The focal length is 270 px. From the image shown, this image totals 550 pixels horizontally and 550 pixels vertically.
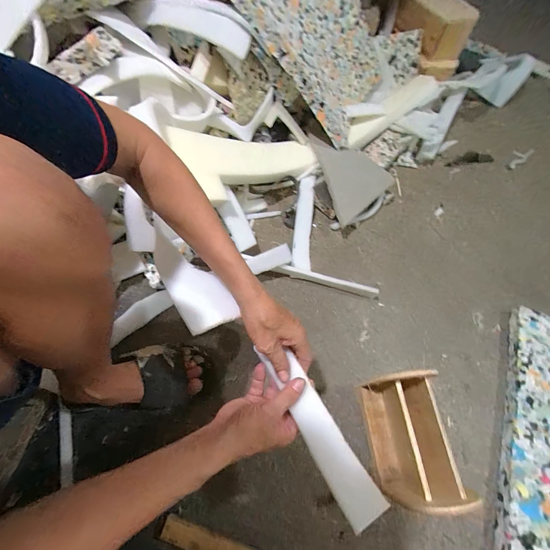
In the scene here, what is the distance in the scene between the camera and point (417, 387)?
443mm

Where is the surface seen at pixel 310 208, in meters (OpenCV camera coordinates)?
(0.093, -0.173, 0.701)

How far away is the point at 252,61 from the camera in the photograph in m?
0.646

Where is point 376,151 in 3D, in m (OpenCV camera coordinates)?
(0.295, -0.362, 0.787)

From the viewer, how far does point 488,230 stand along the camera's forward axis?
0.735 meters

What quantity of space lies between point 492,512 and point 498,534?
31mm

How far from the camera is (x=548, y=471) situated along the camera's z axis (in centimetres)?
45.7

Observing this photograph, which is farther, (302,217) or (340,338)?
(302,217)

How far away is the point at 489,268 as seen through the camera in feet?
2.227

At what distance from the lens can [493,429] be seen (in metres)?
0.508

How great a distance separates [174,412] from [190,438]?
0.828 ft

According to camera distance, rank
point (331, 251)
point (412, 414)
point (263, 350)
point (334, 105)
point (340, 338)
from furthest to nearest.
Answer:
point (334, 105)
point (331, 251)
point (340, 338)
point (412, 414)
point (263, 350)

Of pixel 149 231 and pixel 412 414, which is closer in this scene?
pixel 412 414

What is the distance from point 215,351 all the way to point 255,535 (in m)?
0.309

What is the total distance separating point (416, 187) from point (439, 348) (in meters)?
0.486

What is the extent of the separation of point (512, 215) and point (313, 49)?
2.364ft

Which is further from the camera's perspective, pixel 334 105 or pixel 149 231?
pixel 334 105

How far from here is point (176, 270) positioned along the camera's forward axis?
394 mm

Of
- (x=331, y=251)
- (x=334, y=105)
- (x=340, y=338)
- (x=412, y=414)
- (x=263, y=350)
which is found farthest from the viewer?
(x=334, y=105)

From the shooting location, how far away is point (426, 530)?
0.444 m

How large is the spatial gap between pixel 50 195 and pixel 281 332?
260 millimetres

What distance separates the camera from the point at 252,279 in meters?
0.336

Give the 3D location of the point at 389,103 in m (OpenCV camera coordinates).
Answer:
(0.358, -0.537, 0.844)
